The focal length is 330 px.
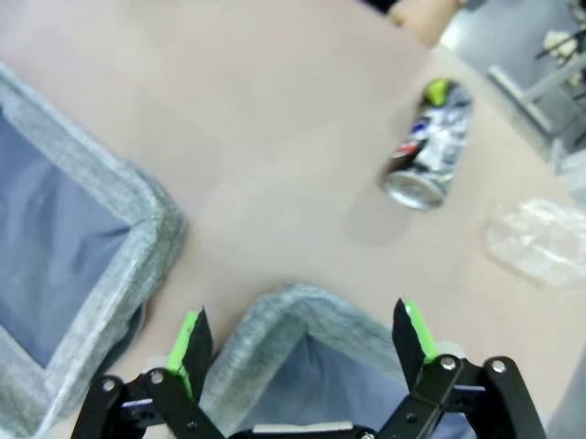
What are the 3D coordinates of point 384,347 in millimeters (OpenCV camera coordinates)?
(61, 79, 208)

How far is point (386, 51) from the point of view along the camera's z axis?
301 mm

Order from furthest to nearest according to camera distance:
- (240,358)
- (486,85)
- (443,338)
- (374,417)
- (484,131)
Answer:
(486,85), (484,131), (443,338), (374,417), (240,358)

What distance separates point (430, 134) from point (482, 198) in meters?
0.098

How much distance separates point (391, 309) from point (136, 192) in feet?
0.705

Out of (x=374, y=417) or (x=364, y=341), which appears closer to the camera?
(x=364, y=341)

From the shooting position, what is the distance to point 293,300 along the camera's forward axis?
0.191 meters

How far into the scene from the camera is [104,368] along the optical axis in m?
0.227

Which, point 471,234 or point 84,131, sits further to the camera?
point 471,234

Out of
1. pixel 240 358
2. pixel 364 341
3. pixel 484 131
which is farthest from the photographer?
pixel 484 131

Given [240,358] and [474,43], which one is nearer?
[240,358]

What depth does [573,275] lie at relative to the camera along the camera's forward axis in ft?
1.012

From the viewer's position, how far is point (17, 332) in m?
0.214

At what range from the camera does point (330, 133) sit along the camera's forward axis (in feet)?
0.918

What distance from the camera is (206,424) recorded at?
0.240 feet

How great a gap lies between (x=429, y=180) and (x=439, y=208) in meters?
0.061

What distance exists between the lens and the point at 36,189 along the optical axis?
23.1 cm

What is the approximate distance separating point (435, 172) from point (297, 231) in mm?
118

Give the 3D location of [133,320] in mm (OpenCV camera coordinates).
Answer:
(-123, 71, 234)

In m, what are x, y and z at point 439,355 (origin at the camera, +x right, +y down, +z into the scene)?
(0.047, 0.040, 0.094)

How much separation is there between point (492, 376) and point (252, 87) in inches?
10.80

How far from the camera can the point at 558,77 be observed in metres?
1.050

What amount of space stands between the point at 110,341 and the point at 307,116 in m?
0.238
